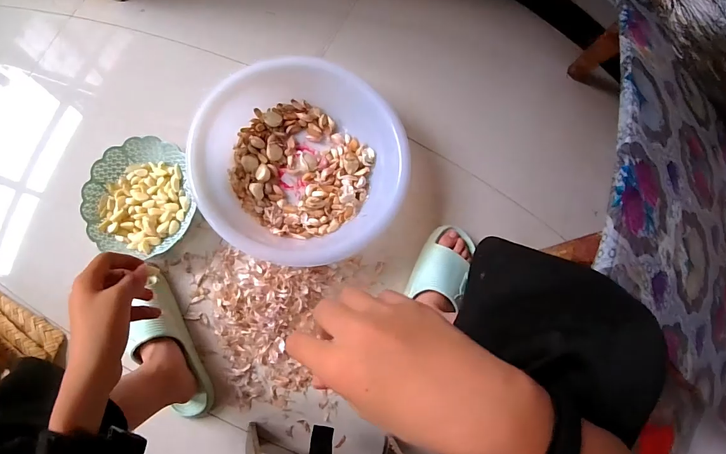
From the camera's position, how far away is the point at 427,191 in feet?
2.267

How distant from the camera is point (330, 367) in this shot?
0.189 m

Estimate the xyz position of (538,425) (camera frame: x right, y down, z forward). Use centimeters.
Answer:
(9.1, 9.0, 15.8)

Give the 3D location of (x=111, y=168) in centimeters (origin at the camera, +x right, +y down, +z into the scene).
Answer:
(-42.3, -11.4, 56.5)

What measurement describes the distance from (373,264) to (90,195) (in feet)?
1.649

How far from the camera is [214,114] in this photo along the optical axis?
0.555 m

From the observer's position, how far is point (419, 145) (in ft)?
2.311

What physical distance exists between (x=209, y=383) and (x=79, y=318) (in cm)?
38.4

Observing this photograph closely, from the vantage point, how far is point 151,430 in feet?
1.722

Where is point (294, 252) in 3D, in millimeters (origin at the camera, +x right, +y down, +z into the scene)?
(-109, 41, 611)

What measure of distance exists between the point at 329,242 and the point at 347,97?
0.238m

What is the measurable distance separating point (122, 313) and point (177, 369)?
305 millimetres

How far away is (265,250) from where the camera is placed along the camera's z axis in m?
0.591

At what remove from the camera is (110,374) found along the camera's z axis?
0.218 m

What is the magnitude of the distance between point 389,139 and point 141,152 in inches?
16.35

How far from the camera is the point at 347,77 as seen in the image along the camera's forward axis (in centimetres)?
57.6

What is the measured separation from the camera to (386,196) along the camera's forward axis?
614mm
